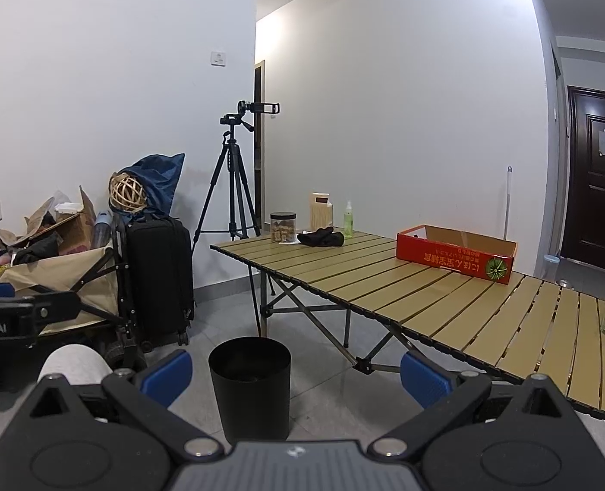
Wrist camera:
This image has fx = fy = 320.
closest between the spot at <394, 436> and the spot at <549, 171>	spot at <394, 436>
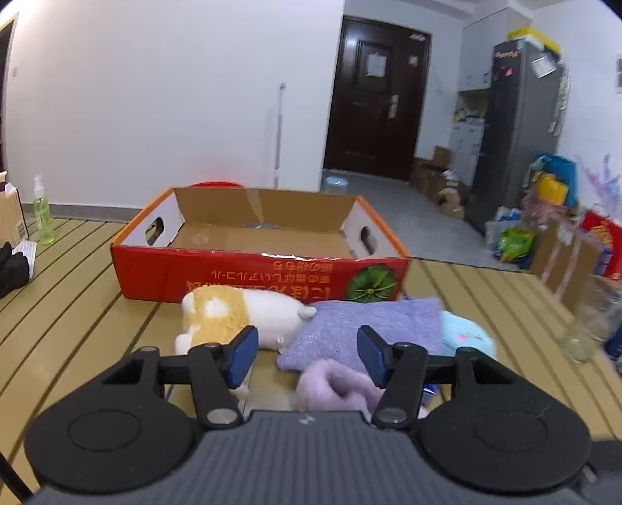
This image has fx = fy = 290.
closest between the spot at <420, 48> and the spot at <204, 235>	spot at <204, 235>
